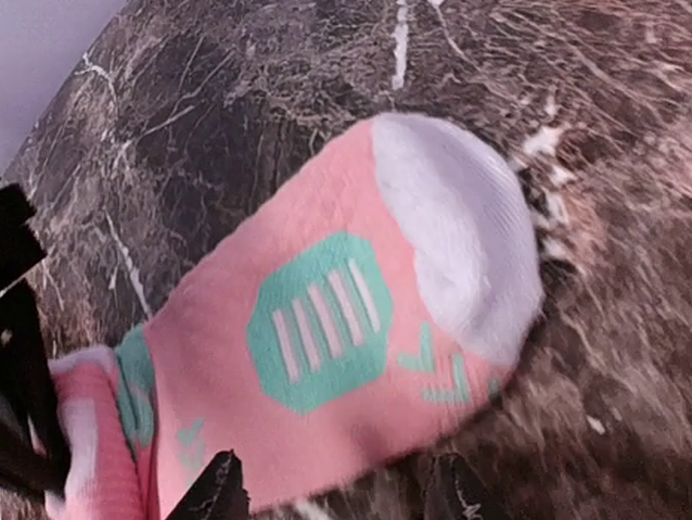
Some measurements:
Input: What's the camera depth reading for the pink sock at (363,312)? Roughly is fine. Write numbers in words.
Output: Five inches
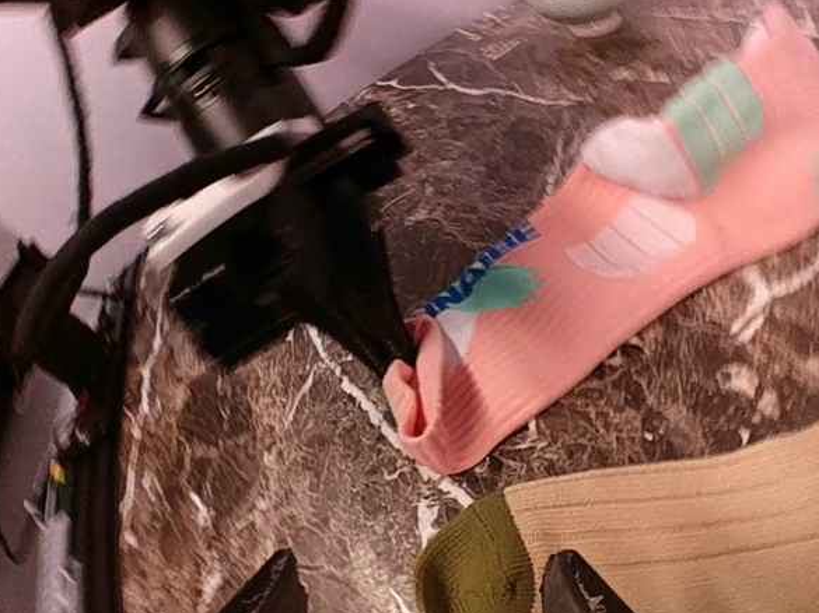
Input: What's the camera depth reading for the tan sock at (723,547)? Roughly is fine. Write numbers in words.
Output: Five inches
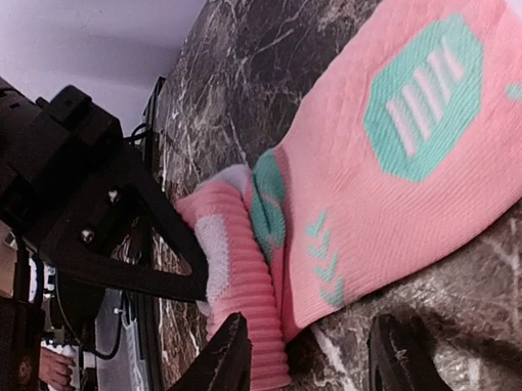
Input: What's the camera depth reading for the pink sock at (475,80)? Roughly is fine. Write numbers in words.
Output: Three inches
